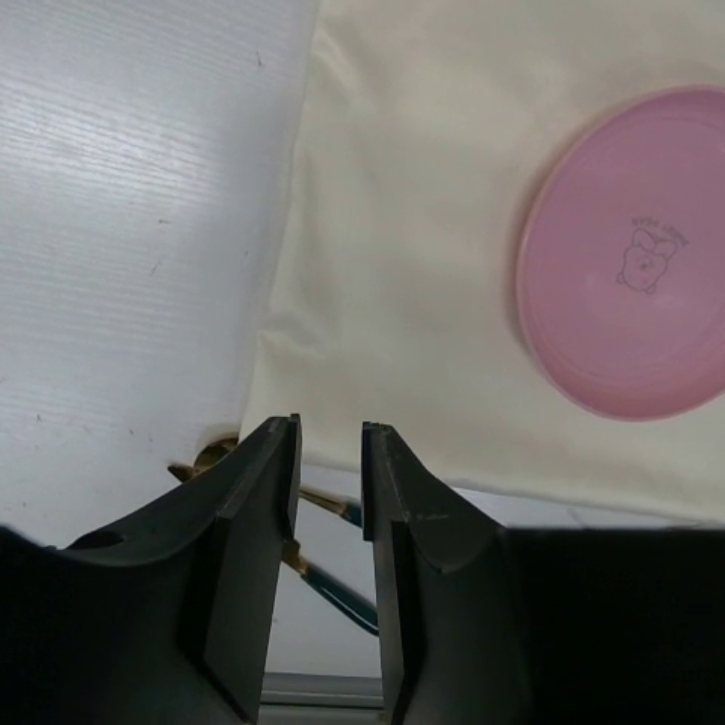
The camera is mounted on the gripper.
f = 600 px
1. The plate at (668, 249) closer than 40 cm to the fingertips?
yes
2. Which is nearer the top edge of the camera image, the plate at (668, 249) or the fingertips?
the plate at (668, 249)
